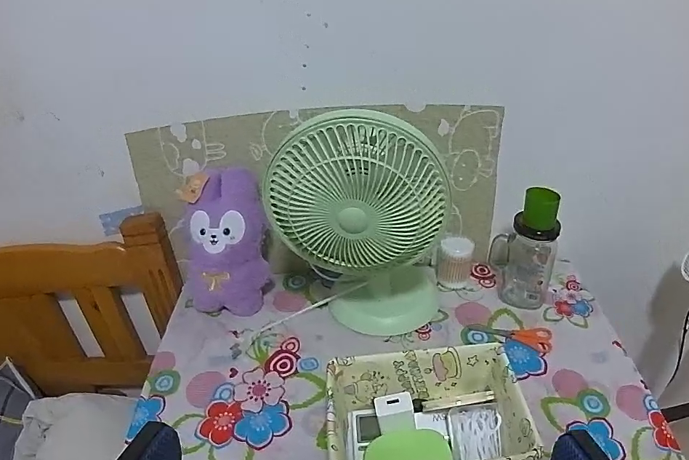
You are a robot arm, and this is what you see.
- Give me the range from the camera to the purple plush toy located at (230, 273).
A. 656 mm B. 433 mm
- A. 656 mm
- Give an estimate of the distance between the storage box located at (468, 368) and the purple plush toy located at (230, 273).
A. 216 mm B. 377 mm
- B. 377 mm
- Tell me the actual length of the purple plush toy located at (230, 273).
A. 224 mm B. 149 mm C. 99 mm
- A. 224 mm
